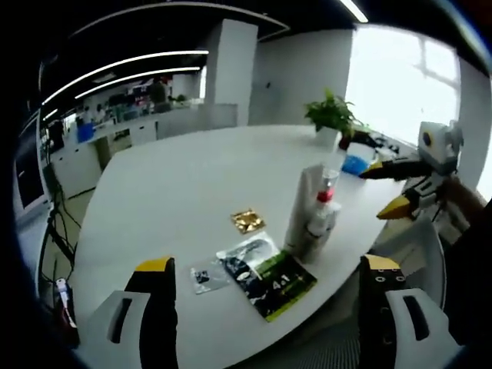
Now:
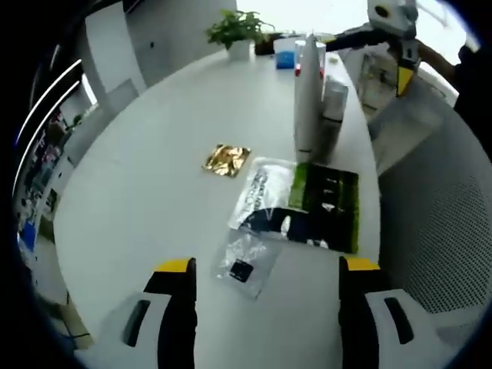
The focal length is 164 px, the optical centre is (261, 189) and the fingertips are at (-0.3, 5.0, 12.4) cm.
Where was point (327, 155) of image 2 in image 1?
[304, 256]
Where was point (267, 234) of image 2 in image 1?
[231, 272]
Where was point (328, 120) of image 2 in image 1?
[308, 232]
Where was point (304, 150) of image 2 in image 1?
[289, 244]
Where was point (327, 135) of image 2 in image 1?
[306, 242]
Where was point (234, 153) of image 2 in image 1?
[255, 221]
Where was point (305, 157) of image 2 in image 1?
[288, 249]
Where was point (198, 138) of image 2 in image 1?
[243, 196]
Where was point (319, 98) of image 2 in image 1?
[305, 214]
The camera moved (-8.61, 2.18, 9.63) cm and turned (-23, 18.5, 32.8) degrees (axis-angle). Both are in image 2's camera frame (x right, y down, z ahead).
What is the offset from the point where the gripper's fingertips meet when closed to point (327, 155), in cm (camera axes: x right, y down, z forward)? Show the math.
Same point in image 1: (304, 256)
Lens distortion: small
Corrected for the turn = (304, 256) rotated by (23, -18.5, -32.8) degrees = (260, 172)
Disparity in x = 260 - 327 = -67 px
Pixels from centre = 260 - 261 = -1 px
Depth = (focal length × move right - pixels from centre × move ahead) / disparity = (164 × (-8.61) - (-1) × 9.63) / (-67) = (-1412.04 - (-9.63)) / (-67) = -1402.41 / (-67) = 20.9 cm
Right of the camera ≈ 9.0 cm
Down from the camera ≈ -4.6 cm
From the fingertips = (right, down, depth) - fingertips = (9.0, -4.6, 20.9) - (-0.3, 5.0, 12.4) = (9.3, -9.6, 8.5) cm
Between the fingers? no
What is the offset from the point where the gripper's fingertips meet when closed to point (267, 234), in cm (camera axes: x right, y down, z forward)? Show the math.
Same point in image 1: (231, 272)
Lens distortion: small
Corrected for the turn = (231, 272) rotated by (23, -18.5, -32.8) degrees = (213, 223)
Disparity in x = 213 - 267 = -54 px
Pixels from centre = 213 - 261 = -48 px
Depth = (focal length × move right - pixels from centre × move ahead) / disparity = (164 × (-8.61) - (-48) × 9.63) / (-54) = (-1412.04 - (-462.24)) / (-54) = -949.8 / (-54) = 17.6 cm
Right of the camera ≈ 0.7 cm
Down from the camera ≈ 5.0 cm
From the fingertips = (right, down, depth) - fingertips = (0.7, 5.0, 17.6) - (-0.3, 5.0, 12.4) = (1.0, 0.0, 5.2) cm
Between the fingers? no
